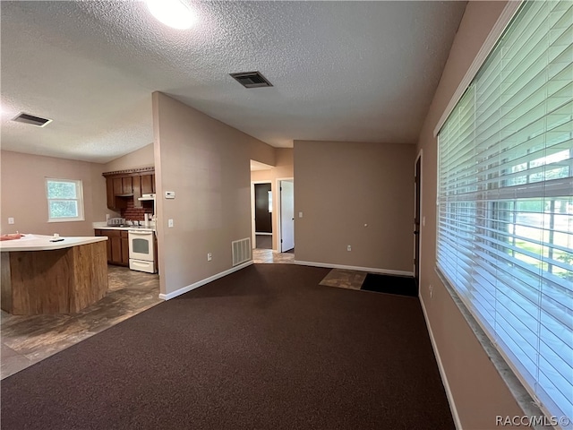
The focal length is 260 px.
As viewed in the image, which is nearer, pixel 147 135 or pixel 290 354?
pixel 290 354

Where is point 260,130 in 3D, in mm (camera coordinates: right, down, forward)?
(-512, -1641, 4977)

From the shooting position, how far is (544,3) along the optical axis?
0.79 metres

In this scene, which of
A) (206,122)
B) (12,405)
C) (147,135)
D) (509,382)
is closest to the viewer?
(509,382)

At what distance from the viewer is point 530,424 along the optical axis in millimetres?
764

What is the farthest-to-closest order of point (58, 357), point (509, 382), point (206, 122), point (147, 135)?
point (147, 135) → point (206, 122) → point (58, 357) → point (509, 382)

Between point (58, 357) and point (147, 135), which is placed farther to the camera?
point (147, 135)

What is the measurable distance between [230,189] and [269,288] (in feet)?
6.65

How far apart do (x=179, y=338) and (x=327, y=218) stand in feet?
11.8

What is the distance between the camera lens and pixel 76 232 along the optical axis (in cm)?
573

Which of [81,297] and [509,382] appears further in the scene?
[81,297]

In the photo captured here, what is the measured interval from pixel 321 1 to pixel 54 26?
2146mm

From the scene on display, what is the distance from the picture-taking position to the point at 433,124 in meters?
2.74

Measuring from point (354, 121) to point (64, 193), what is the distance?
6227mm

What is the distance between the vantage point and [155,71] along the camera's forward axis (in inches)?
109

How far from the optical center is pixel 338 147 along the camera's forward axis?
5.26 meters

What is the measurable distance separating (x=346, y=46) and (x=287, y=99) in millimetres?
1272

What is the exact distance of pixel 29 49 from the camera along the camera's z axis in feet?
7.67

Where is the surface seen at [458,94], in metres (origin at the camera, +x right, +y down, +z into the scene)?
(1.12, -0.78, 1.67)

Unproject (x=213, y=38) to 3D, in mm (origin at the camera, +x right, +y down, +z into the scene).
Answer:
(-607, -1464, 2135)

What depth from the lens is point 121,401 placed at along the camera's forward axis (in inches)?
70.1

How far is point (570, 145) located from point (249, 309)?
126 inches

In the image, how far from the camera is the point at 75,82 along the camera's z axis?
294cm
